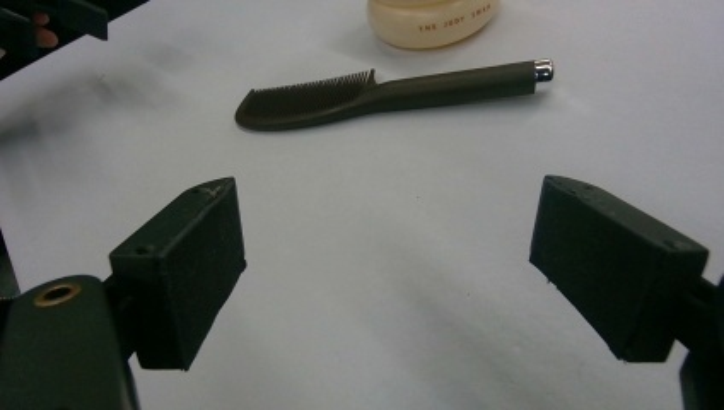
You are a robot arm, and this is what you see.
(1) Quick one: depth of the brush seen at (x=383, y=93)? [mm] Leave out the unit.
Solution: 238
(2) Tell me how far into the scene point (x=43, y=234) sits, measured from the camera. [mm] Leave out the unit.
Solution: 252
(3) I'd like the distance from the camera to point (x=21, y=221). [mm] Leave out the unit.
Solution: 268
(4) Please determine how far apart the brush seen at (x=383, y=93) and point (x=175, y=147) are. [mm] Leave out the unit.
Solution: 162
(5) Tell me how far into the scene point (x=185, y=265) sits, measured from the camera. [mm] Leave out the unit.
Solution: 73
(6) Would point (x=241, y=113) be more than 100 mm from the camera in this shot? Yes or no?
Solution: Yes
(7) Calculate the distance from point (x=241, y=113) to point (x=185, y=265). [mm] Leave out the unit.
Solution: 228
